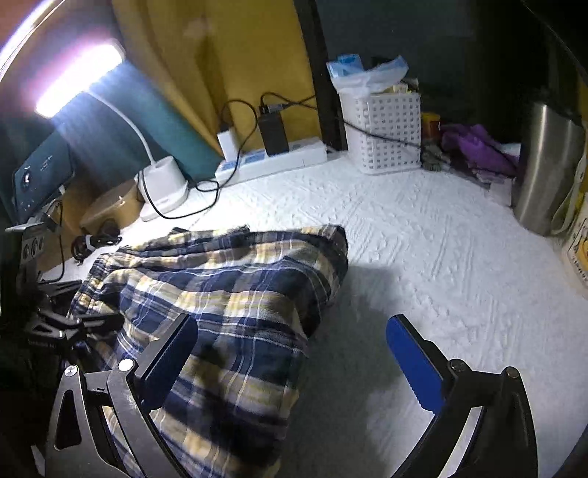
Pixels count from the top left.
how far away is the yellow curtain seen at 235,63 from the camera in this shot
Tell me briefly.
25.2 centimetres from the camera.
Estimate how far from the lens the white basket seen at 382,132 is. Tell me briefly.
24.2 centimetres or so.
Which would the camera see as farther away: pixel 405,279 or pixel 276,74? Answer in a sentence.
Pixel 276,74 is further away.
